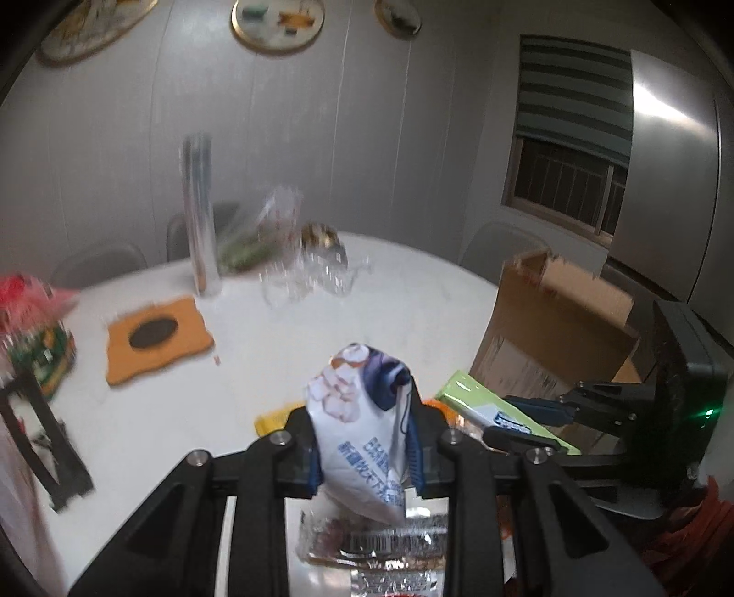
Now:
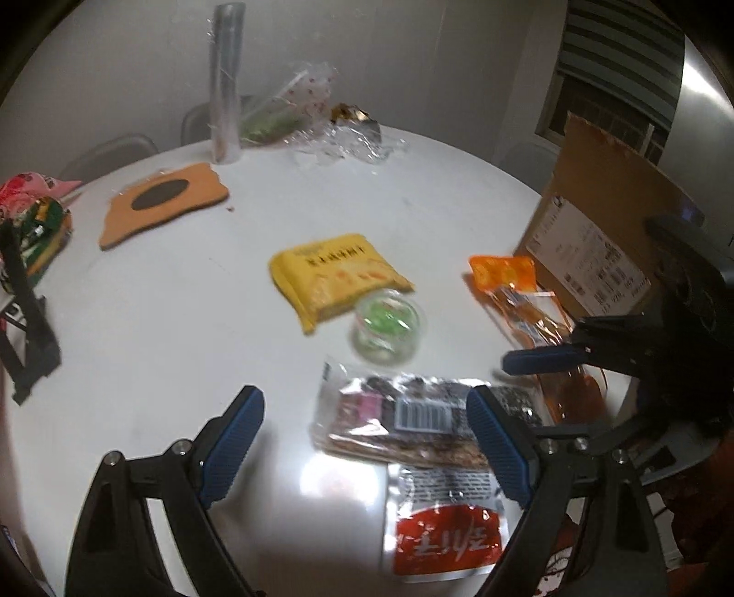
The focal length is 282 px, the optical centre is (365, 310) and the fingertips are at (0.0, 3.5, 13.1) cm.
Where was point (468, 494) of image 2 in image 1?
[408, 587]
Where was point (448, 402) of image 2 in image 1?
[390, 533]
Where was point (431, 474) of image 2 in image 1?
[380, 576]
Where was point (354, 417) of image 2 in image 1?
[324, 544]
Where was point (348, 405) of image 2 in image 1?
[320, 536]
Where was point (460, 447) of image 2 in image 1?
[400, 560]
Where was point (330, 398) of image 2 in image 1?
[307, 533]
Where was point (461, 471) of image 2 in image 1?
[402, 573]
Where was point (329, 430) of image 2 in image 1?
[308, 551]
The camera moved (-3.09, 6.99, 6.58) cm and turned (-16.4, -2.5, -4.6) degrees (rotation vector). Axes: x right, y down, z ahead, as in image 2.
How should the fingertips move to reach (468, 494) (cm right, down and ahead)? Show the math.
Same point in image 1: (408, 587)
Lens distortion: too large to triangulate
Estimated depth ≈ 12.1 cm
Right of the camera ≈ 5.5 cm
Down from the camera ≈ 9.9 cm
From the fingertips = (right, down, depth) − fingertips = (5.5, 9.9, 12.1) − (0.0, 3.5, 13.1) = (5.5, 6.4, -1.0) cm
Would closing now pinch that exact spot? no
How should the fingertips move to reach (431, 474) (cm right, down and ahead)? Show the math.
Same point in image 1: (380, 576)
Lens distortion: too large to triangulate
Estimated depth ≈ 13.0 cm
Right of the camera ≈ 3.5 cm
Down from the camera ≈ 8.8 cm
From the fingertips = (right, down, depth) − fingertips = (3.5, 8.8, 13.0) − (0.0, 3.5, 13.1) = (3.5, 5.3, -0.1) cm
Would closing now pinch that exact spot? no
